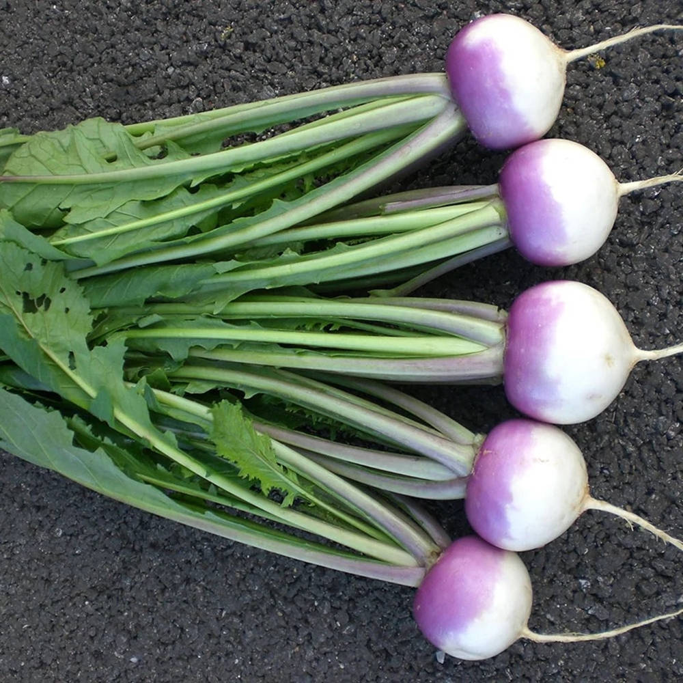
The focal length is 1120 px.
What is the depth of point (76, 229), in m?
0.623
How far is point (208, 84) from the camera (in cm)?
73.7
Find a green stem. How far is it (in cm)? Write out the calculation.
Position in the image: (318, 196)
Opposite edges: (78, 275), (466, 128)
Size in the image = √((466 − 78)² + (275 − 128)²) = 415 px
Real size ≈ 22.9 cm
Depth = focal length × real size ÷ size in the image = 1120 × 22.9 ÷ 415 = 61.8 cm
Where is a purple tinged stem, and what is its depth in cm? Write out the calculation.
Position in the image: (396, 481)
Opposite edges: (306, 454), (464, 494)
Size in the image = √((464 − 306)² + (494 − 454)²) = 163 px
Real size ≈ 9.4 cm
Depth = focal length × real size ÷ size in the image = 1120 × 9.4 ÷ 163 = 64.6 cm
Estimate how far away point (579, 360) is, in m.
0.592
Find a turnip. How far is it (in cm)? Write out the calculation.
Position in the image: (449, 225)
Opposite edges: (76, 274), (678, 175)
Size in the image = √((678 − 76)² + (274 − 175)²) = 610 px
Real size ≈ 33.5 cm
Depth = focal length × real size ÷ size in the image = 1120 × 33.5 ÷ 610 = 61.5 cm
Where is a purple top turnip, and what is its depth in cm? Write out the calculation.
Position in the image: (474, 600)
Opposite edges: (441, 649), (505, 551)
Size in the image = √((505 − 441)² + (649 − 551)²) = 117 px
Real size ≈ 6.5 cm
Depth = focal length × real size ÷ size in the image = 1120 × 6.5 ÷ 117 = 62.2 cm
